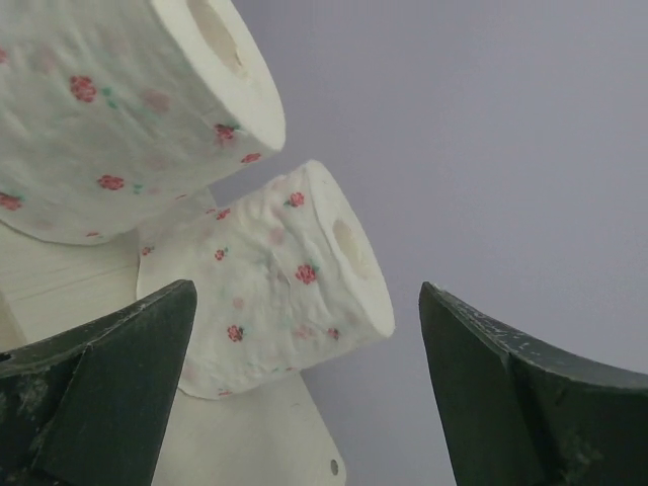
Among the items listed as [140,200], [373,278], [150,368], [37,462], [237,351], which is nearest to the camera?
[37,462]

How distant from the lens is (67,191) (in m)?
0.164

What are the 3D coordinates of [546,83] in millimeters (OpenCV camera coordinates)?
(184, -134, 323)

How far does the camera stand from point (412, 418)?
1.231 feet

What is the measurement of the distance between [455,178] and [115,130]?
280mm

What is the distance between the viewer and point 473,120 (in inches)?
13.42

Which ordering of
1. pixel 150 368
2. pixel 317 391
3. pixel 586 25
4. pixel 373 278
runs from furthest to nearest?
1. pixel 317 391
2. pixel 586 25
3. pixel 373 278
4. pixel 150 368

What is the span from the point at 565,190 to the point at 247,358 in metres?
0.288

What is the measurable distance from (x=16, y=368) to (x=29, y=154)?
11.4cm

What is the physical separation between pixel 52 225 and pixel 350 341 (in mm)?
151

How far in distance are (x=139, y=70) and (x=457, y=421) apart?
148 millimetres

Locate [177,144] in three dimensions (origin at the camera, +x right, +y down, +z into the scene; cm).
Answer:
(-5.7, -4.0, 15.5)

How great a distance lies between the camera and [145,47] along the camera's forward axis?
0.425ft

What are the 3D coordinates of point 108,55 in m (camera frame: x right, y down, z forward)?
(-0.071, -0.063, 0.129)

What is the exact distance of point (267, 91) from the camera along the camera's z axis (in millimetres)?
202

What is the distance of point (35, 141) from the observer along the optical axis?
0.145 m

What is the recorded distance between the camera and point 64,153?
0.150 m

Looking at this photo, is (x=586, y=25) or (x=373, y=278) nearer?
(x=373, y=278)

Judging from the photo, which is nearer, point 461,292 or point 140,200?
point 140,200

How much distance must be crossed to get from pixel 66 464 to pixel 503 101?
367 millimetres

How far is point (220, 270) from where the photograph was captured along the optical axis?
199 mm

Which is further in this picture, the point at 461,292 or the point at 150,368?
the point at 461,292

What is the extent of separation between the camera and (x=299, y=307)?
0.192m
